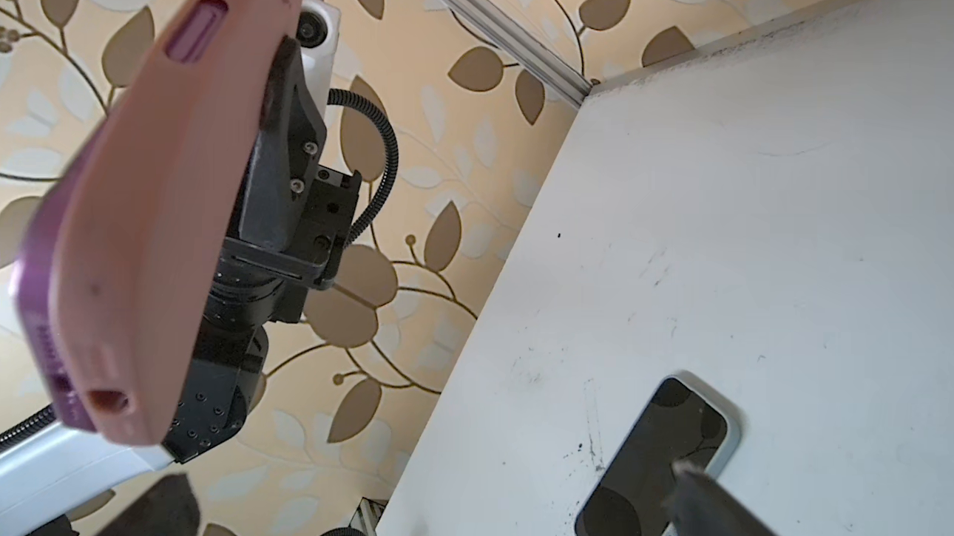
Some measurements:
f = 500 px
If the hand sits mid-frame, which side of it, right or left, has less room to spare because of the purple phone at (38, 245)?
A. right
B. left
=> B. left
If an object at the centre and the purple phone at (38, 245) were listed from right to left, would the purple phone at (38, 245) be listed after or before the centre object?
A. before
B. after
=> B. after
